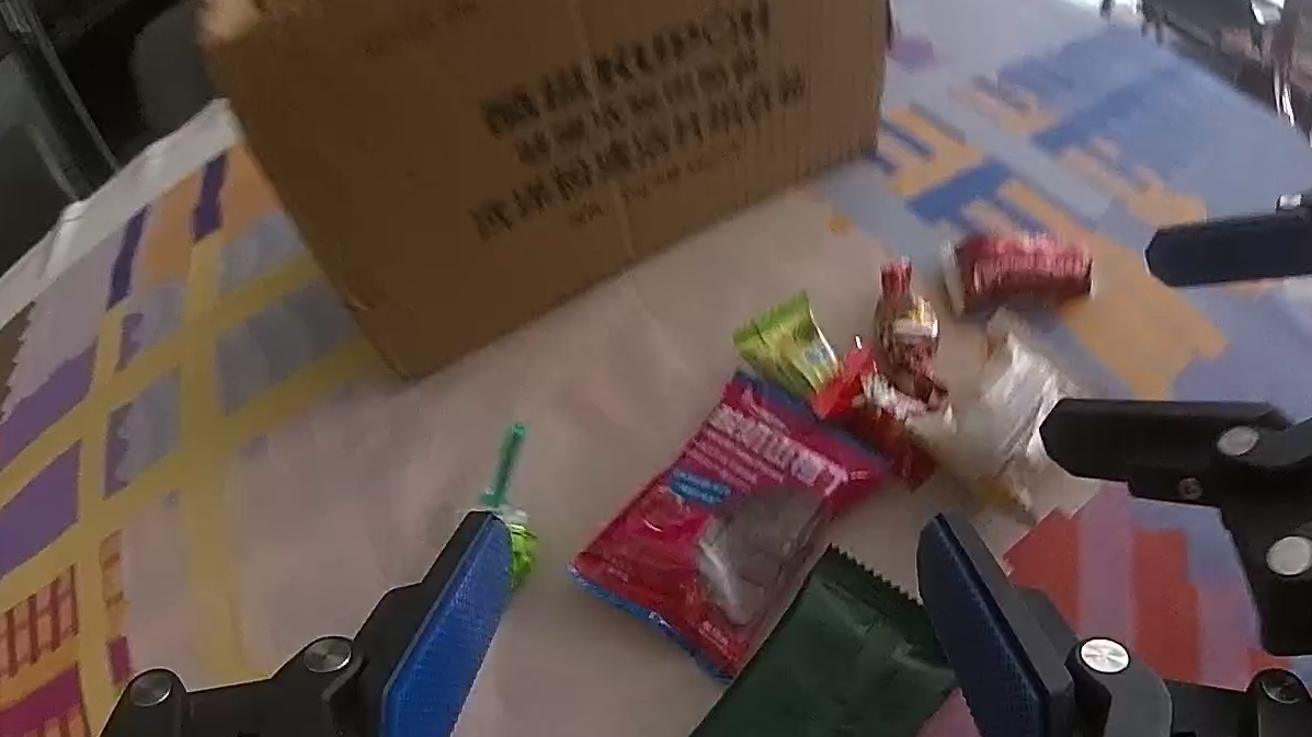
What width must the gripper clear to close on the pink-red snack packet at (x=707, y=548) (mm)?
46 mm
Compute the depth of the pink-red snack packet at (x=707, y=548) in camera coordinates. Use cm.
16.9 cm
